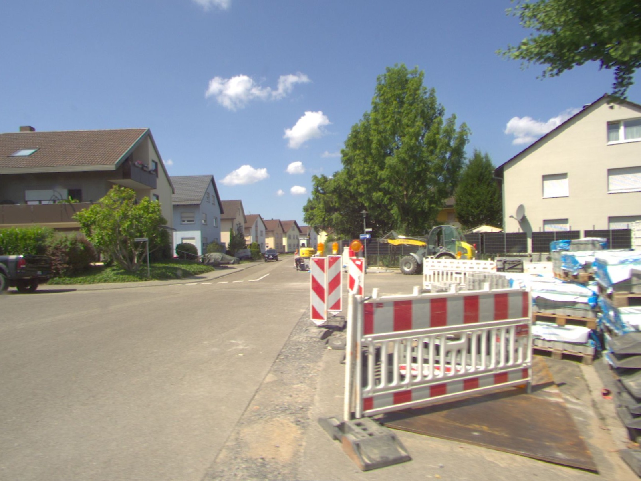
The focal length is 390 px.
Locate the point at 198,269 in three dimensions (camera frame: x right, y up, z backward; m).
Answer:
(-8.24, -1.91, -26.12)

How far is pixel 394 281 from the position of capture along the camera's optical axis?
54.2ft

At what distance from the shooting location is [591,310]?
212 inches

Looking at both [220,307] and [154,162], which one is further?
[154,162]

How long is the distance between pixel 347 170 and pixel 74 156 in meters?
19.0

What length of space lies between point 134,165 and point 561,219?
28188mm

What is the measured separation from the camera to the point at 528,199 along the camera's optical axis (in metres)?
26.2

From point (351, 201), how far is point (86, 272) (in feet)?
70.0

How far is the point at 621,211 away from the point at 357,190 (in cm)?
1609

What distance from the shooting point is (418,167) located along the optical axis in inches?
1116

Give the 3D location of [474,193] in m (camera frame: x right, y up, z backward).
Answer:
(14.30, 4.22, -37.64)

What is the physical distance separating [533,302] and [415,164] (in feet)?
79.2

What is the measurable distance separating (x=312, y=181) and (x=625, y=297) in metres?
30.7

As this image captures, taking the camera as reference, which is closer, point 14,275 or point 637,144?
point 14,275

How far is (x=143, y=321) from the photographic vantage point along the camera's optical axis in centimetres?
754

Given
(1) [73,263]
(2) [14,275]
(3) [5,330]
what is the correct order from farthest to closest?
(1) [73,263]
(2) [14,275]
(3) [5,330]

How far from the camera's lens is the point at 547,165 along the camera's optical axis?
25.8m

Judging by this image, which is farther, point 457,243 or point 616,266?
point 457,243

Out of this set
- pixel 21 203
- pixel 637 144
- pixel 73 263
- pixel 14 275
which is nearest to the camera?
pixel 14 275

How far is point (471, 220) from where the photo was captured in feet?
125

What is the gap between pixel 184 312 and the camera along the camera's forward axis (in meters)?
8.62

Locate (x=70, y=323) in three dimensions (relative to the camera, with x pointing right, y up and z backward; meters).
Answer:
(-4.95, -1.57, -7.51)

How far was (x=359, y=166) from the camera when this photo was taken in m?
28.6
